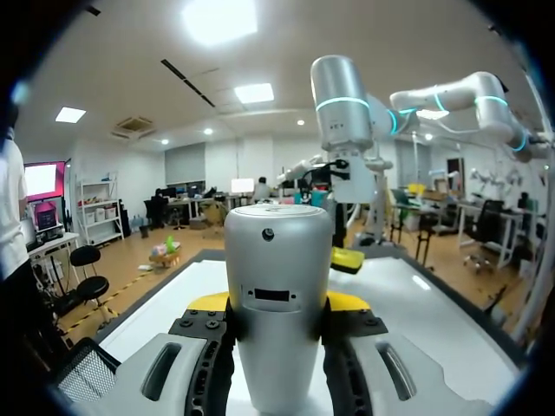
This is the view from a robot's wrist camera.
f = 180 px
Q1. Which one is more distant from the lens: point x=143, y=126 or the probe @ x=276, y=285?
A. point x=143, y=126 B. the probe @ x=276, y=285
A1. A

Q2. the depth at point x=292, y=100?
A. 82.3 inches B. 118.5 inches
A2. B

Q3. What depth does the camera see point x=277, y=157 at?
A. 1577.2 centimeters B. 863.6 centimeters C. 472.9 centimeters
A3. C

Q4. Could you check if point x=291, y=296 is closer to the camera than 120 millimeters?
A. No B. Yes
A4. B

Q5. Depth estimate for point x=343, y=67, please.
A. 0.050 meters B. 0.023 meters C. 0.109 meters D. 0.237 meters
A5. D

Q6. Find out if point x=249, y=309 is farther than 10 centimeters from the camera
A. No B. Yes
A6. A

